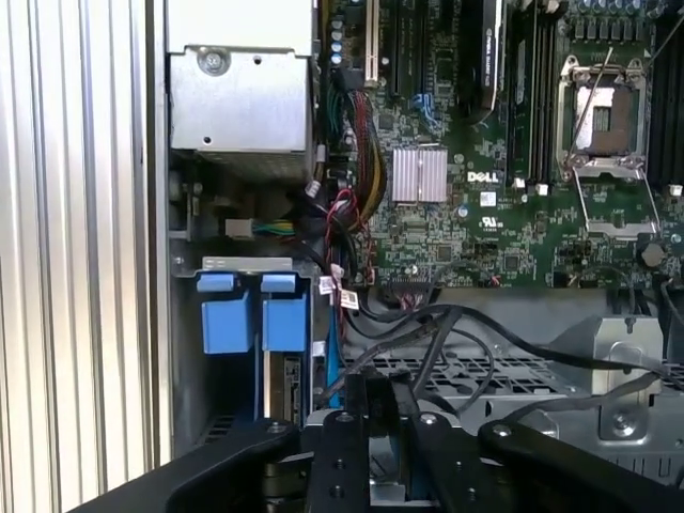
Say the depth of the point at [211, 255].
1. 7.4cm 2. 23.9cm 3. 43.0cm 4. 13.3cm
2.
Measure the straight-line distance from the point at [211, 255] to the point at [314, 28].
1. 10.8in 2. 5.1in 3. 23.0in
2.
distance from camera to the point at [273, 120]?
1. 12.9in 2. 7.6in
2.
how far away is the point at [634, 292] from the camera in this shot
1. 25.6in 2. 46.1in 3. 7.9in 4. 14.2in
4.
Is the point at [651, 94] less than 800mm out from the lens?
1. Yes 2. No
1.
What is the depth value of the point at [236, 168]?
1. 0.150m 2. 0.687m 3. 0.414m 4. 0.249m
4.
